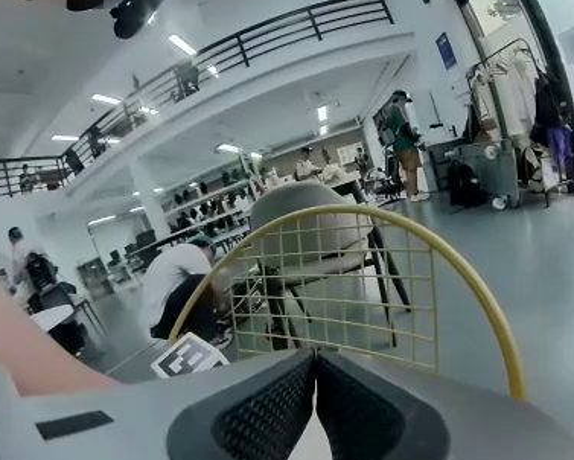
Operator: I need to know: is the point at 489,194 over 4 meters from the camera?
Robot: no
Operator: depth of the point at 206,309
Answer in m.
Robot: approximately 1.38 meters
Operator: Please determine whether the point at 420,93 is closer to the camera than the point at 527,189.
Robot: no
Operator: How far apart, point to point, are the point at 314,233 and the point at 206,309 in m?
Robot: approximately 1.00 meters
Operator: Estimate how far from the lens the point at 389,47 is. Answer in m.
Robot: approximately 2.82 meters
Operator: Calculate the distance from the point at 527,189 to the point at 420,93. Answer in m.
Robot: approximately 2.25 meters
